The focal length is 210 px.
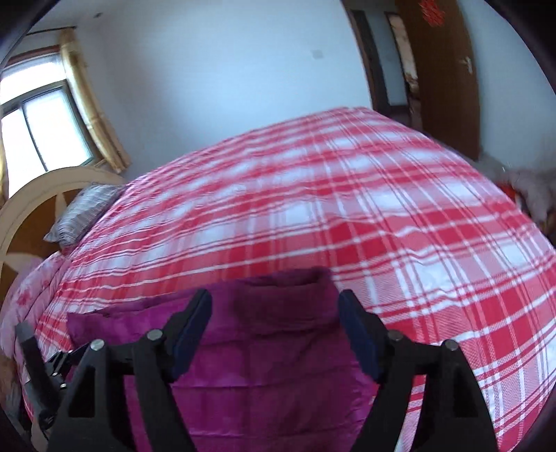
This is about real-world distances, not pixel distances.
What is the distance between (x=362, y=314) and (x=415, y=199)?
30.7 centimetres

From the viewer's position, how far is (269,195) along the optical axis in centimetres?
44.6

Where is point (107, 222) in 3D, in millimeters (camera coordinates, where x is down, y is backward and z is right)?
(-77, -827, -807)

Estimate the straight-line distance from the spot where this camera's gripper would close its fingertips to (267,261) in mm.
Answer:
183

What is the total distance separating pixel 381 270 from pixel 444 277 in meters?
0.08

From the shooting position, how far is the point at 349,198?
35.3cm

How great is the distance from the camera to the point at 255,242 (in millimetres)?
349

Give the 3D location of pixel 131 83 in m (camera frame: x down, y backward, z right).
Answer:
(-1.551, -1.365, -1.405)

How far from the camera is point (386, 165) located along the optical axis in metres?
0.40

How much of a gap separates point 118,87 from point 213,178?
2057 millimetres

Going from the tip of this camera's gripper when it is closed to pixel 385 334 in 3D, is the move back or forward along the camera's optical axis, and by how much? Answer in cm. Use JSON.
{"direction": "back", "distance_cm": 6.2}

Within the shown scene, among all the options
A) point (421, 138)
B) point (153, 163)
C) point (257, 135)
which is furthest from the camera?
point (153, 163)

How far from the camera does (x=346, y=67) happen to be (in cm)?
139.3

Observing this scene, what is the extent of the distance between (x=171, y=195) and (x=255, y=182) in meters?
0.37

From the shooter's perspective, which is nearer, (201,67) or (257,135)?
(257,135)

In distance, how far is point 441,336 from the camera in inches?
5.61

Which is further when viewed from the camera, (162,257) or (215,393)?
(162,257)

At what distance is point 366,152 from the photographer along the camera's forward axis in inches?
18.55

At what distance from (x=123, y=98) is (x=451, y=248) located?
2599mm

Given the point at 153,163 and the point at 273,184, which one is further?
the point at 153,163

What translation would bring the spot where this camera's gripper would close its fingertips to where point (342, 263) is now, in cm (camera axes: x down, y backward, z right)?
(-0.4, -13.5, 8.9)

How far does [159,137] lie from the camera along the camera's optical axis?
179.9cm

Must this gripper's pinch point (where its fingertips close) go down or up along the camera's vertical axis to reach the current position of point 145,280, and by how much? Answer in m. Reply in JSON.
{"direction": "down", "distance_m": 0.050}

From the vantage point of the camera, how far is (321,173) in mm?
454

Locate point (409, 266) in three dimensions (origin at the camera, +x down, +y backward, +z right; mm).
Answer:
(34, -216, 164)

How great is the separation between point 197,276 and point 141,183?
1.21 metres

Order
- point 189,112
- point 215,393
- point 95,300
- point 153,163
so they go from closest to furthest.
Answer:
1. point 215,393
2. point 95,300
3. point 189,112
4. point 153,163
